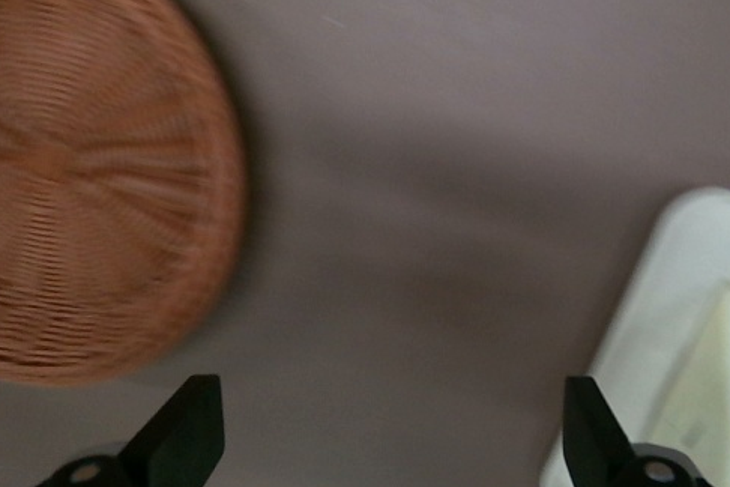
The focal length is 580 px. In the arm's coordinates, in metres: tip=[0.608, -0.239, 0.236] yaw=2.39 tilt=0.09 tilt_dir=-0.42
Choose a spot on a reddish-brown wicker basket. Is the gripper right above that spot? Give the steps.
Reddish-brown wicker basket: pixel (101, 166)
Going straight down, the gripper lands at: (449, 207)
Offset right in the image ≈ -0.232 m
Offset up in the image ≈ 0.032 m
Image right, in the arm's axes = (cos(yaw), sin(yaw)) = (cos(2.39), sin(2.39)) = (-0.731, 0.683)
Image up, in the arm's axes = (-sin(yaw), cos(yaw)) = (-0.683, -0.731)
Move = offset right × image right + offset up × image up = -0.232 × (-0.731, 0.683) + 0.032 × (-0.683, -0.731) = (0.148, -0.182) m
Goal = tip + move = (0.608, -0.239) + (0.148, -0.182) = (0.756, -0.421) m
Length of the move = √(0.148² + (-0.182)²) = 0.235 m
Lined up (within 0.02 m)? 0.235 ≥ 0.02, so no
